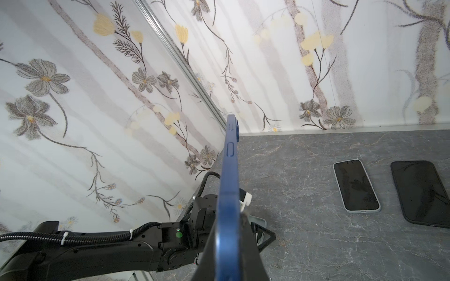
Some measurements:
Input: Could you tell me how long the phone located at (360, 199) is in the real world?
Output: 14.7cm
